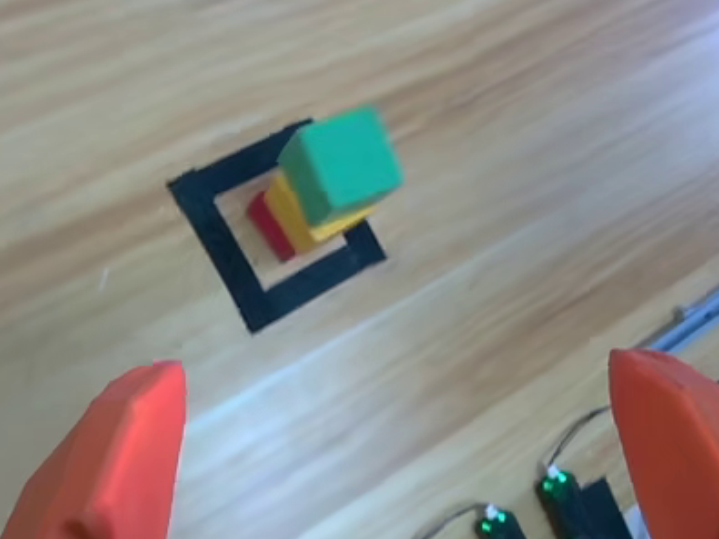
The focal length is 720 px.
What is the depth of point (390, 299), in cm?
45.9
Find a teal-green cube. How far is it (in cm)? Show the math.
Location: (339, 162)
Opposite edges: (292, 183), (390, 145)
Apparent size = √((390 - 292)² + (183 - 145)²) = 105 px
Physical size ≈ 5.0 cm
Distance = focal length × physical size / apparent size = 720 × 5.0 / 105 = 34.3 cm
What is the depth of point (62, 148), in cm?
40.6
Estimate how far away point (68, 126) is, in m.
0.408
